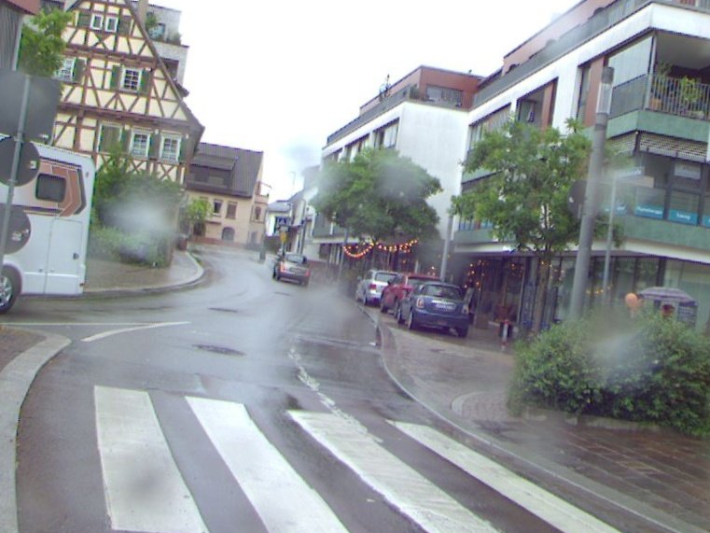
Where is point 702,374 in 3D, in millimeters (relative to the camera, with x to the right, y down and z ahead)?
(3993, 1194, 10582)

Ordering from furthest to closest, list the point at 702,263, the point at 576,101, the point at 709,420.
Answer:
the point at 576,101 > the point at 702,263 > the point at 709,420

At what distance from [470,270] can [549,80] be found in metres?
19.7

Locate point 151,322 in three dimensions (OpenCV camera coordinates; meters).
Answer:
(-3.70, 0.98, 16.80)

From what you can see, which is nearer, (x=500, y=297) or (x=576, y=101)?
(x=576, y=101)

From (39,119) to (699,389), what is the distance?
8464 millimetres

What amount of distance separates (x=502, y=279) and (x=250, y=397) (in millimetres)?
33661

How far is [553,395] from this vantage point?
10743mm

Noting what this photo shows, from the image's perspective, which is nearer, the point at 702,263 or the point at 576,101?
the point at 702,263

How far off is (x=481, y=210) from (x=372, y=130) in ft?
93.0

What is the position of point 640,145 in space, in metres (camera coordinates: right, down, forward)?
(8.18, -3.35, 26.28)

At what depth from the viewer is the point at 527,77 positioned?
3828cm

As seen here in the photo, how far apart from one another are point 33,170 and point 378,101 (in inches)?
2033

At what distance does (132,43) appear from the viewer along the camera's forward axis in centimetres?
4483

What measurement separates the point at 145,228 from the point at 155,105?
21.0 ft

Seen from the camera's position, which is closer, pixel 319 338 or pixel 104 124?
pixel 319 338

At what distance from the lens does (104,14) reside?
147ft

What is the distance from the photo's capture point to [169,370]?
1082 centimetres

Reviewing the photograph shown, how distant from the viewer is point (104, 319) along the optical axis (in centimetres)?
1606

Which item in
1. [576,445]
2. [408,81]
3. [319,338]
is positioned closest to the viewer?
[576,445]

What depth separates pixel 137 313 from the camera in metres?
18.5

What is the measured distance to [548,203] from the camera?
2457 centimetres

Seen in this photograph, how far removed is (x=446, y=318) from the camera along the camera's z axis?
25878mm
